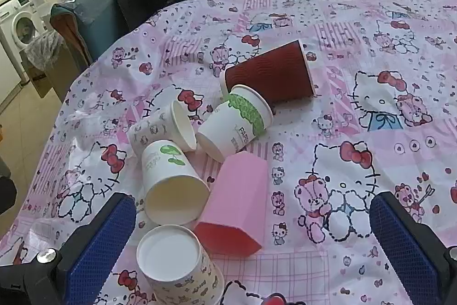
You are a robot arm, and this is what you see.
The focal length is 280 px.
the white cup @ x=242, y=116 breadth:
5.9 cm.
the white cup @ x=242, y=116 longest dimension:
9.4 cm.
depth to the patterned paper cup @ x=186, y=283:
18.2 cm.
